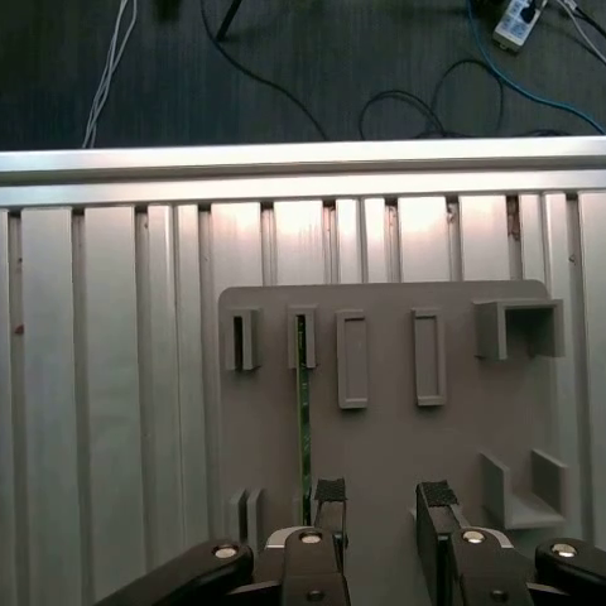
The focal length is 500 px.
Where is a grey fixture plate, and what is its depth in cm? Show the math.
Pixel: (485, 409)
Endpoints: (217, 446), (552, 441)
Size in the image = √((552 - 217)² + (446 - 441)²) = 335 px
Physical size ≈ 20.9 cm
Depth = focal length · physical size / size in the image = 500 · 20.9 / 335 = 31.2 cm
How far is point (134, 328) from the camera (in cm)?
31.3
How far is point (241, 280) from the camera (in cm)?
31.7
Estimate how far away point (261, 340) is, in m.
0.308
